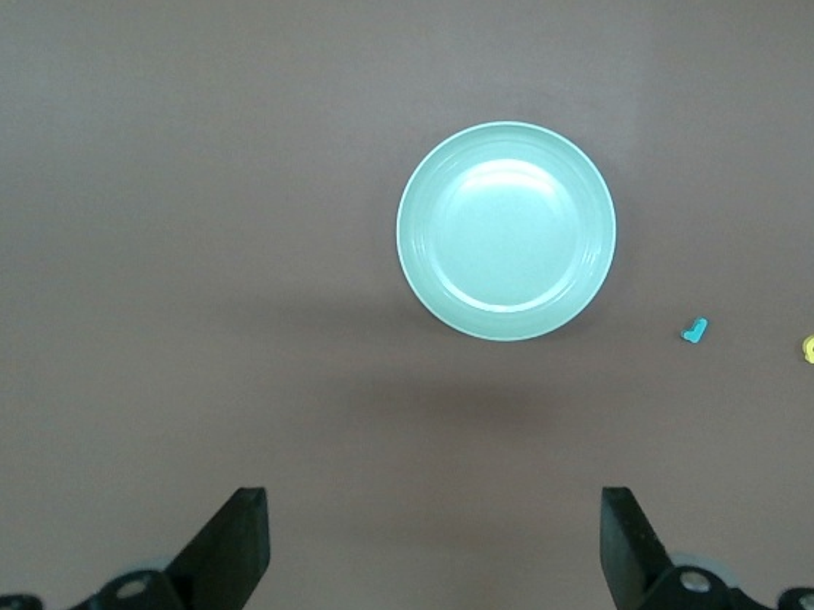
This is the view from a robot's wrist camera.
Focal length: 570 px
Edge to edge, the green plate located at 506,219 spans 197mm.
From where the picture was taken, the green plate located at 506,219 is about 526mm away.
